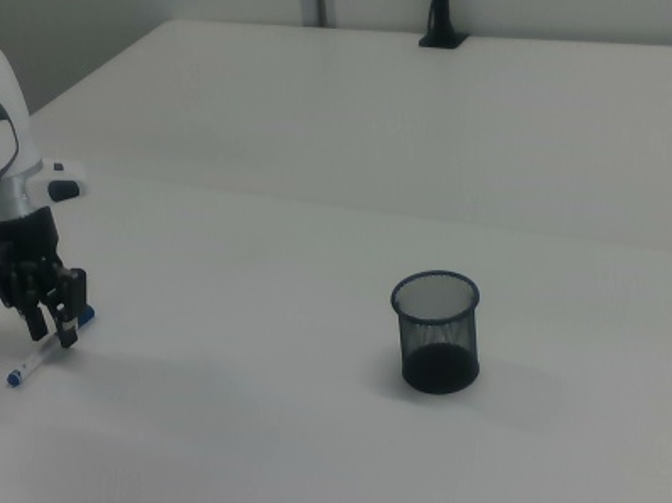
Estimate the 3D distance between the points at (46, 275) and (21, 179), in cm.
12.1
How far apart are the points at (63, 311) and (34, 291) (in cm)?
4.4
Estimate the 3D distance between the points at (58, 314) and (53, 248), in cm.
7.9
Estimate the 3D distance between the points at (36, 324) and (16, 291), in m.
0.058
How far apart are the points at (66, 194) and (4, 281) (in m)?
0.163
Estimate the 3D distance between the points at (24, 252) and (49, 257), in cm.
3.1
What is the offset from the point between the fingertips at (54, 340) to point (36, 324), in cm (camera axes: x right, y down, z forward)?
-2.2, -1.8, 0.1
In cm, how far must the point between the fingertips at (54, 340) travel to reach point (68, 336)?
3.7
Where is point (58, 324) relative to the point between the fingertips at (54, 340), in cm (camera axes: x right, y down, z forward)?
1.3, -2.1, -3.7
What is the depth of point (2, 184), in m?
1.080
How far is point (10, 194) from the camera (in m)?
1.088
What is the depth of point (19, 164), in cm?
108.4
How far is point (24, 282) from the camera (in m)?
1.178
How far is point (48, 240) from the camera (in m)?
1.139
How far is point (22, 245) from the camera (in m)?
1.121
